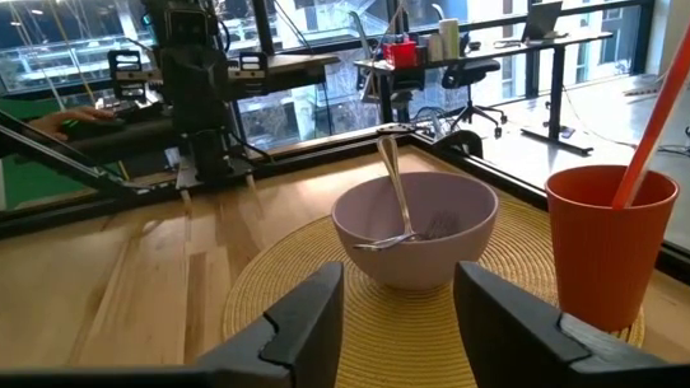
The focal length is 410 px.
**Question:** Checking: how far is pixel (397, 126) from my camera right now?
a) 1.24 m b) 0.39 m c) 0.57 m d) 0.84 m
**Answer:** d

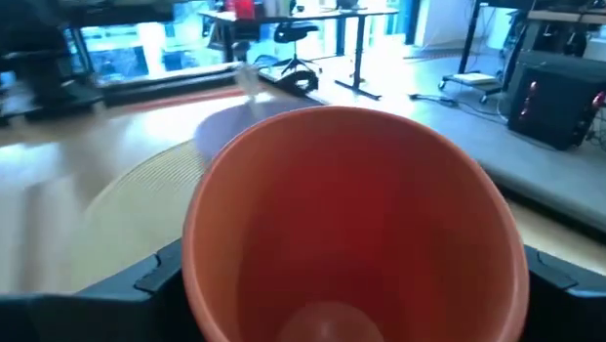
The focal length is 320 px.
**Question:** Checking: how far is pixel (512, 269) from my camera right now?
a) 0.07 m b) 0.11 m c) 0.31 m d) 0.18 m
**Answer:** a

